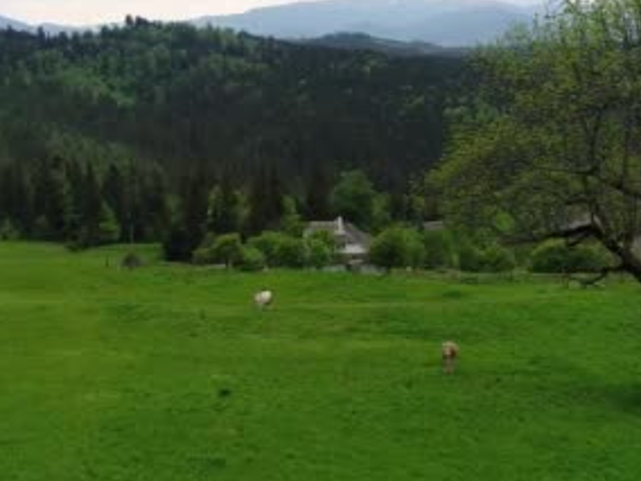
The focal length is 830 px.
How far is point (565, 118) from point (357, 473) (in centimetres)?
1131

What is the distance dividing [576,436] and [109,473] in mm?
11603

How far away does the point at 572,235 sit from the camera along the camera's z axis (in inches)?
1017

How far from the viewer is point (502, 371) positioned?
29933 millimetres

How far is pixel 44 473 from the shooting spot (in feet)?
62.7

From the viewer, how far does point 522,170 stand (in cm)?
2428

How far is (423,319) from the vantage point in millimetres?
39412

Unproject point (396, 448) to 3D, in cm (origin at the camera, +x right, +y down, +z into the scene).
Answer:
(188, 509, 2086)

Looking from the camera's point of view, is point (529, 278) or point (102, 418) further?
point (529, 278)

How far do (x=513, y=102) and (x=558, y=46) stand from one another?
212 cm

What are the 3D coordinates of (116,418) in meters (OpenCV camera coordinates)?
(-5.47, 4.77, 23.05)

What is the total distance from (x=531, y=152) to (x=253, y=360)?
43.1ft

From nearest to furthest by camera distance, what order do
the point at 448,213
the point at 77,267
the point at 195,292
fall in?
the point at 448,213 → the point at 195,292 → the point at 77,267

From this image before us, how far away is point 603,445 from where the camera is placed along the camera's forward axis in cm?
2101

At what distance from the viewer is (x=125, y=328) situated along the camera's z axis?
122 feet

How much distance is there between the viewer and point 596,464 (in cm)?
1986

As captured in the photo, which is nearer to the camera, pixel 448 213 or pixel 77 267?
pixel 448 213

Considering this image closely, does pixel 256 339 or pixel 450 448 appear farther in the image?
pixel 256 339

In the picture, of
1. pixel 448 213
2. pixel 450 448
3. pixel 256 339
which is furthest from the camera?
pixel 256 339

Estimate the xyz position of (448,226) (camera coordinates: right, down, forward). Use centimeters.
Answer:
(403, -44, 2615)

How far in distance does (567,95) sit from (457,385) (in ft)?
33.2

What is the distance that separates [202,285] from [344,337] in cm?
1520

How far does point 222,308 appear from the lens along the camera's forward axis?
42.4 meters
